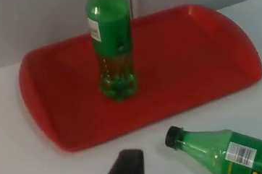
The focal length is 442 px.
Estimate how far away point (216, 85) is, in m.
0.72
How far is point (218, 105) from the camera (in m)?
0.69
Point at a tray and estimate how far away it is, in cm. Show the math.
Location: (195, 56)
Opposite edges: (29, 111), (244, 32)
Size in the image = √((244 − 29)² + (111 − 32)²) = 229 px
Actual size ≈ 38.6 cm
Depth = focal length × actual size / size in the image = 442 × 38.6 / 229 = 74.5 cm
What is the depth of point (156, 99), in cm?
69.5
